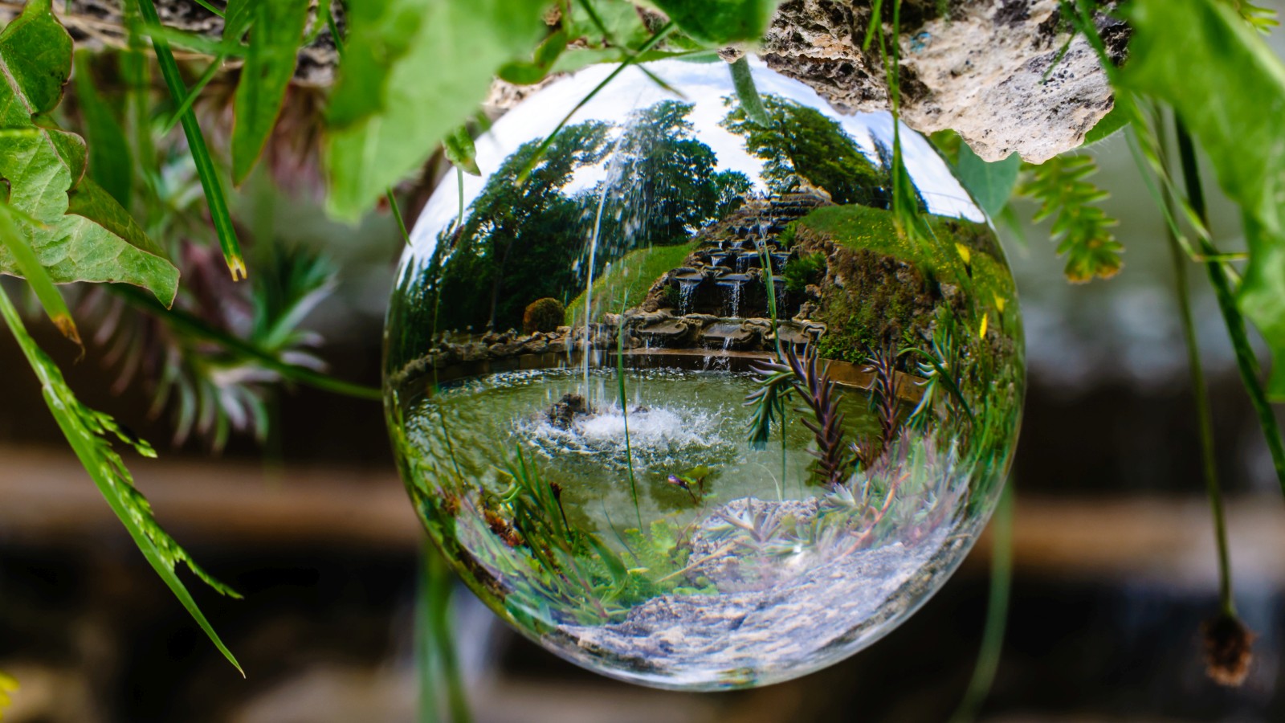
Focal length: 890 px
distance from camera to the glass sphere seen at (x=704, y=374) = 0.09 metres
camera depth of the thin grass stalk seen at (x=1203, y=393) = 0.14 metres
estimated 3D distance, the glass sphere seen at (x=704, y=374) to the thin grass stalk seen at (x=1203, y=393) = 0.09 metres
depth at the spot at pixel (x=773, y=461) = 0.09 metres
the spot at pixel (x=761, y=120) depth estimate = 0.10 metres
depth at the spot at pixel (x=604, y=253) = 0.10 metres
the spot at pixel (x=900, y=471) observed depth = 0.10 metres
